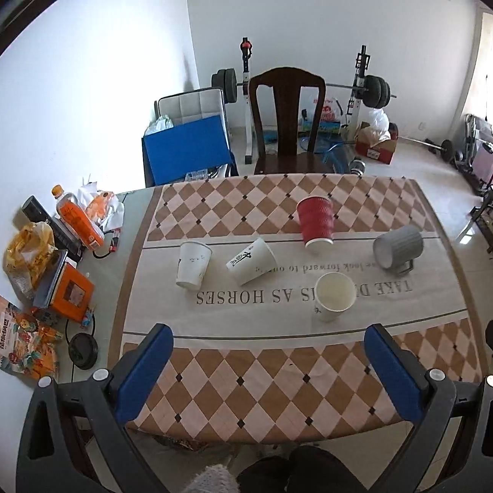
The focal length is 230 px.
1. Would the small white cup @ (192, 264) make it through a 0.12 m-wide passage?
yes
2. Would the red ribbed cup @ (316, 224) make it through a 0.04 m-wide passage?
no
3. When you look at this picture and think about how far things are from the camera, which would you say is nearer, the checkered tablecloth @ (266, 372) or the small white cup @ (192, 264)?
the checkered tablecloth
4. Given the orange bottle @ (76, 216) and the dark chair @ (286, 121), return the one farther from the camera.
the dark chair
